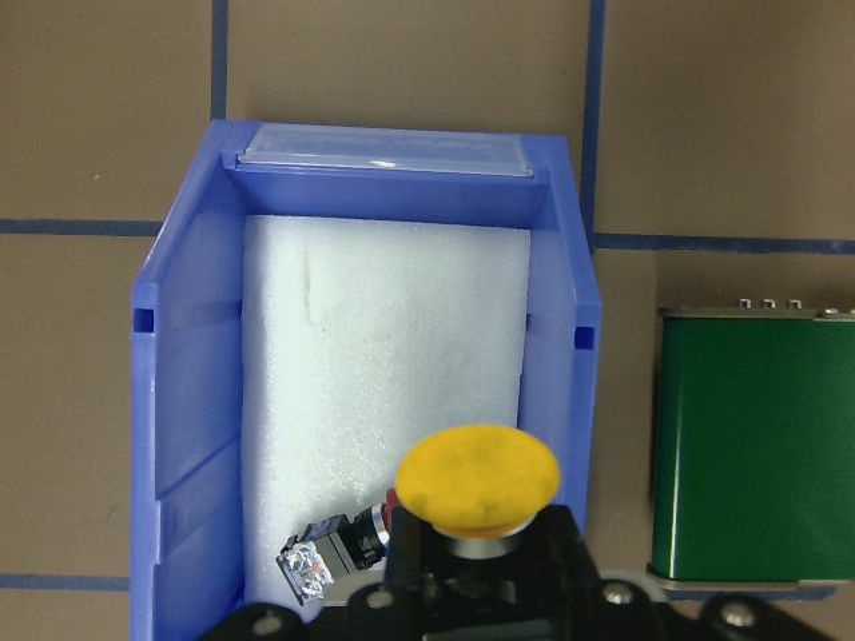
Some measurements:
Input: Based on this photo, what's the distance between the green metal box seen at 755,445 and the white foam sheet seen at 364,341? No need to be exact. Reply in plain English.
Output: In the real scene, the green metal box seen at 755,445 and the white foam sheet seen at 364,341 are separated by 230 millimetres, point to point.
